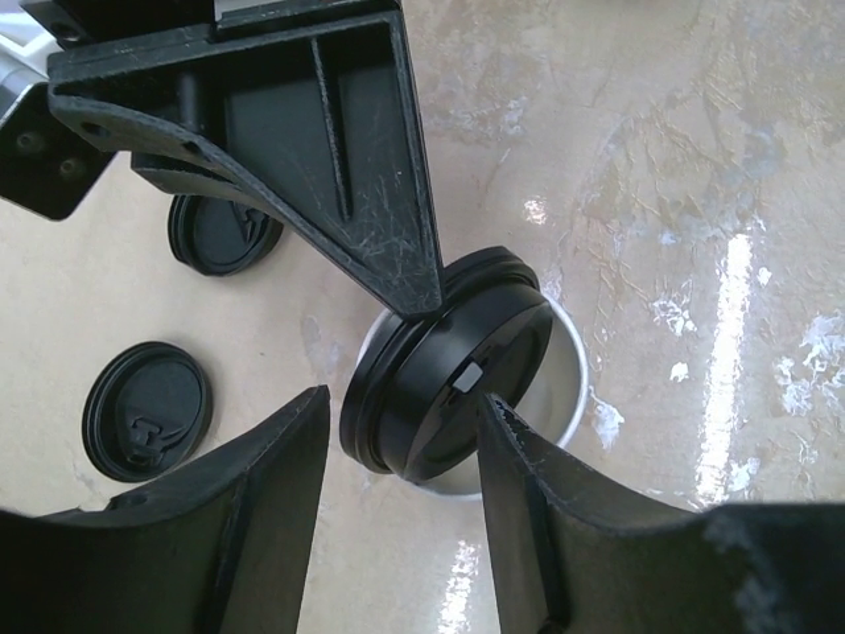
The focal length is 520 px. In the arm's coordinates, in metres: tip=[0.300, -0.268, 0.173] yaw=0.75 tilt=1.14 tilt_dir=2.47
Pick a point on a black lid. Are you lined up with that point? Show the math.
Black lid: at (148, 406)
Going straight down, the gripper lands at: (405, 407)
Gap right in the picture ≈ -0.234 m
Gap up in the picture ≈ 0.023 m
Picture right, in the arm's axes = (cos(yaw), sin(yaw)) = (cos(0.75), sin(0.75)) = (0.732, 0.682)
Picture up, in the arm's axes = (-sin(yaw), cos(yaw)) = (-0.682, 0.732)
Move = gap right * picture right + gap up * picture up = -0.234 * (0.732, 0.682) + 0.023 * (-0.682, 0.732) = (-0.187, -0.143) m
Target = tip + move = (0.300, -0.268) + (-0.187, -0.143) = (0.113, -0.411) m
Length of the move = sqrt((-0.187)^2 + (-0.143)^2) = 0.235 m
Lined up (within 0.02 m)? 0.235 >= 0.02, so no
